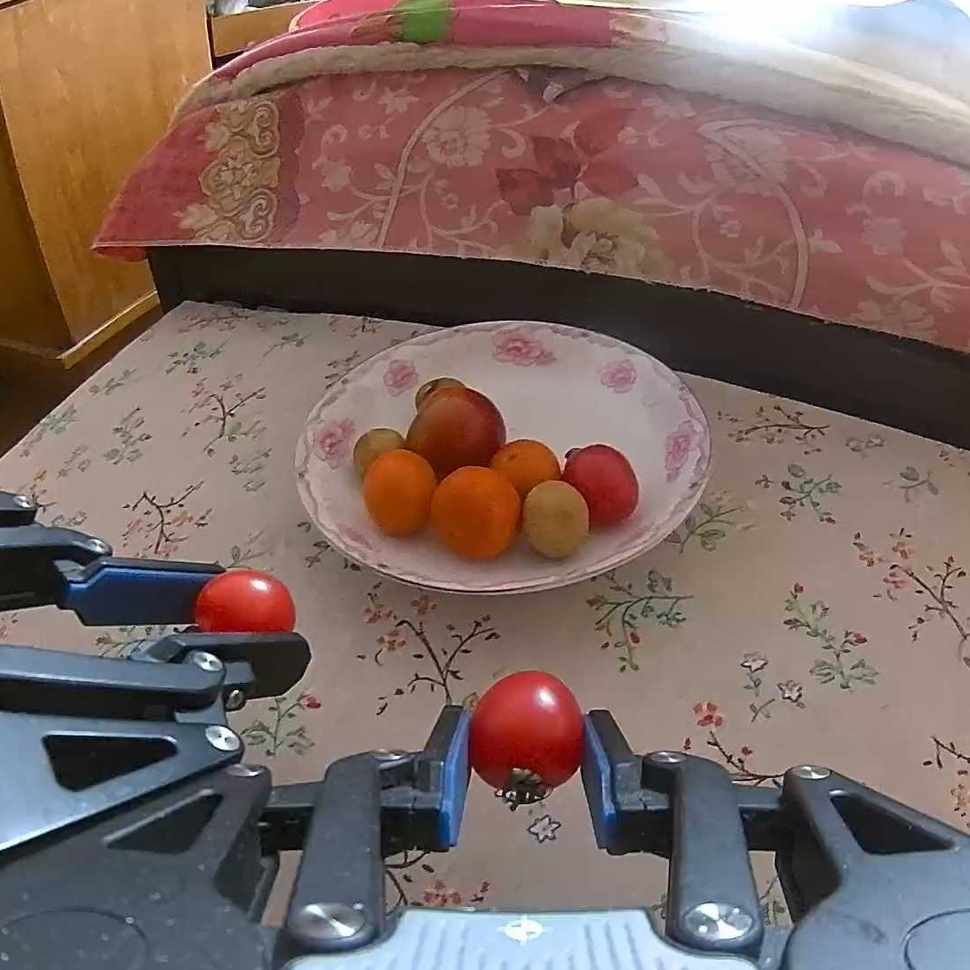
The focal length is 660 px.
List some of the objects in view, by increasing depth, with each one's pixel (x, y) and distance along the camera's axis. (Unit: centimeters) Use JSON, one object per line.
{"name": "orange fruit", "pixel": [475, 512], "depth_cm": 24.8}
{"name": "small brown fruit", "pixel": [556, 520], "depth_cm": 24.9}
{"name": "orange fruit", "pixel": [399, 487], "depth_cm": 26.0}
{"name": "red apple", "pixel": [608, 482], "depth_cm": 26.1}
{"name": "orange fruit", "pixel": [528, 464], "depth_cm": 26.6}
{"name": "red apple", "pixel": [455, 428], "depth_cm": 27.2}
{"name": "small brown fruit", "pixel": [376, 441], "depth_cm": 28.0}
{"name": "white floral plate", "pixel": [564, 387], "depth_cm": 33.2}

